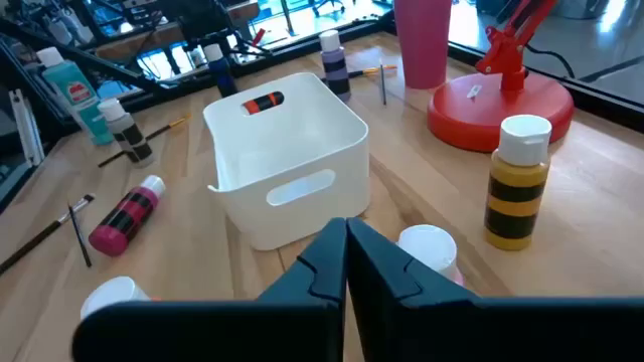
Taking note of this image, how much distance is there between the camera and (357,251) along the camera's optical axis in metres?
0.09

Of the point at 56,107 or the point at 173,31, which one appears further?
the point at 173,31

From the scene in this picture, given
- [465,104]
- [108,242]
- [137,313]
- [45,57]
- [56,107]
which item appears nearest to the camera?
[137,313]

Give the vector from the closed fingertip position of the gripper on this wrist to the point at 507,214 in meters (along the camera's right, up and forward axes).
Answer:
(0.118, -0.007, 0.115)

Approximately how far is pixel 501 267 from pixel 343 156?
0.460ft

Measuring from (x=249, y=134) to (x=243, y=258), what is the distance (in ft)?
0.59

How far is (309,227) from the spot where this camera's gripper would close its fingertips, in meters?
0.19

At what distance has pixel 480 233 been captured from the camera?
0.856 ft

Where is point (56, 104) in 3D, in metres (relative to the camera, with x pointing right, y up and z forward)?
(-0.536, 0.150, 0.659)

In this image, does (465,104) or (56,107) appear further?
(56,107)

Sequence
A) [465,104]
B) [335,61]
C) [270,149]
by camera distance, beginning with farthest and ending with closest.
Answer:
[335,61] > [270,149] > [465,104]

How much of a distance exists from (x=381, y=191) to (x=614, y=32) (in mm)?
3072

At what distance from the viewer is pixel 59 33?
1589 millimetres

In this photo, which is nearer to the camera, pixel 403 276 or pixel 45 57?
pixel 403 276

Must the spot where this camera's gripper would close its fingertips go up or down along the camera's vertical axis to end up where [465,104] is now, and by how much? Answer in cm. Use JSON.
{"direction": "up", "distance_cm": 10.1}

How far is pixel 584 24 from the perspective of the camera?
256.3 cm

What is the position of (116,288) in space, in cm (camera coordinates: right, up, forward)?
(-10.5, -5.7, 16.7)

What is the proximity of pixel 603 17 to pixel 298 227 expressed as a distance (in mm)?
3482

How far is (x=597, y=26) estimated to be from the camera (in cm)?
247.4

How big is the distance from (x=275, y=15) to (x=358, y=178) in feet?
17.06

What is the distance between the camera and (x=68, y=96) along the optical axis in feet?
1.72

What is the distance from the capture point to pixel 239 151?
42.6 cm

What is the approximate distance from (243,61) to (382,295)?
2.376 ft

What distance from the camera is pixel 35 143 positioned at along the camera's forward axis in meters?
0.59

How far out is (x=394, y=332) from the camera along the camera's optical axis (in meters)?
0.06

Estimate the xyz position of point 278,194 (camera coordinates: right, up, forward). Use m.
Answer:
(-0.045, -0.018, 0.352)

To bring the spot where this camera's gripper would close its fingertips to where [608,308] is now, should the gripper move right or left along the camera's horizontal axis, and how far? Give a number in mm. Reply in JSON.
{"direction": "right", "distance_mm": 20}
